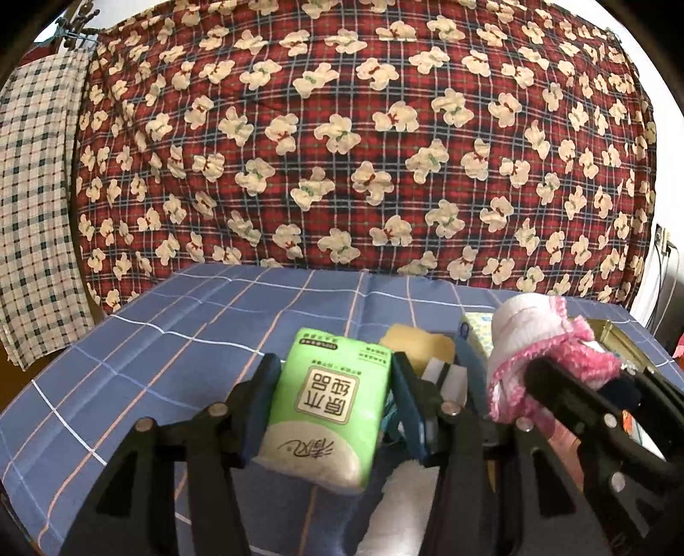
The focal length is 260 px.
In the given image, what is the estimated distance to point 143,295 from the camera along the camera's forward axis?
36.7cm

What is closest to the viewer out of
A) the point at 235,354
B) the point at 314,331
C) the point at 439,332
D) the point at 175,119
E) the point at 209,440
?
the point at 209,440

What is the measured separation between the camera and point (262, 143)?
1.286 feet

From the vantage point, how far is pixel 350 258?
19.06 inches

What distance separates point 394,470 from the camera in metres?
0.136

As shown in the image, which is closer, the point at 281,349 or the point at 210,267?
the point at 281,349

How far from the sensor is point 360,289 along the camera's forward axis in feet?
1.393

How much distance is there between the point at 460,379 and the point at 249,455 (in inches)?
5.18

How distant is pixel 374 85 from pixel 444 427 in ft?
1.523

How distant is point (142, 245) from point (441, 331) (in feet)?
2.251

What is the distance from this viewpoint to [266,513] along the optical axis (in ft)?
0.377

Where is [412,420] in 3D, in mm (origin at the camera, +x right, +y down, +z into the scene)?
(27, 44, 79)

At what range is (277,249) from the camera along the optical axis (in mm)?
500

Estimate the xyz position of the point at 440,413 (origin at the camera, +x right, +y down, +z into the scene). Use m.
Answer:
(0.034, 0.039, 0.074)

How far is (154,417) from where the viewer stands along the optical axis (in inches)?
6.51

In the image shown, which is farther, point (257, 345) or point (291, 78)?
point (291, 78)

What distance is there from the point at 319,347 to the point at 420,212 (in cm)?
38.2
